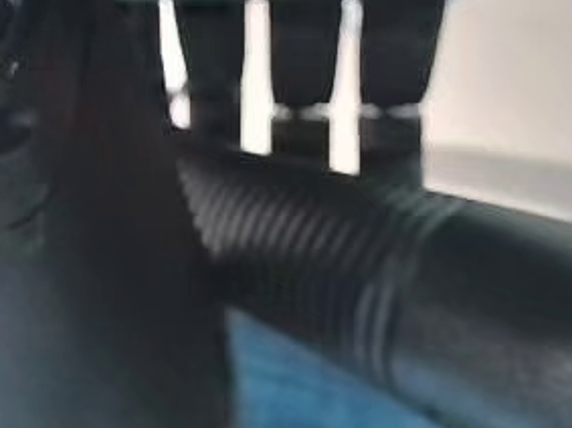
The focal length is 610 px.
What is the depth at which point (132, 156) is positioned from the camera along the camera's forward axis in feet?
0.230

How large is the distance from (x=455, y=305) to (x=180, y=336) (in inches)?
1.39

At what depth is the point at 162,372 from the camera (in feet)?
0.260

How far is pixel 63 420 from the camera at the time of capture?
0.246 ft

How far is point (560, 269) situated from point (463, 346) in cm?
1.4

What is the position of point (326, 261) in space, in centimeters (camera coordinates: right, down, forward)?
(0.6, 0.7, 9.0)

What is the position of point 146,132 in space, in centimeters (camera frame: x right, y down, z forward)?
(-1.7, -1.0, 7.3)

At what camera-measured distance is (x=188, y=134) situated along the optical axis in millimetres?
113

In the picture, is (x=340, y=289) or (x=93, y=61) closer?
(x=93, y=61)

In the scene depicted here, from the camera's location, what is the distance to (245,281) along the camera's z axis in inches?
3.88

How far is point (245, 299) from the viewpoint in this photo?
10.1cm

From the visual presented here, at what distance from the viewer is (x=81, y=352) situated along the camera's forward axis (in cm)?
7.1

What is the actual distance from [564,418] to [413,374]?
19 millimetres

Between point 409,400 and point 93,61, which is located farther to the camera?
point 409,400

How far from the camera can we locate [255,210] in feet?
0.322

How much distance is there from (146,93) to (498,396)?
0.056 metres

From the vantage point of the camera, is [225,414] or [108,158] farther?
[225,414]

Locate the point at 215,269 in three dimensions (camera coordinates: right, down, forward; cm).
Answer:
(-1.1, 0.8, 9.1)

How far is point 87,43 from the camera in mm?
62

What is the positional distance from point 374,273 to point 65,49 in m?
0.050
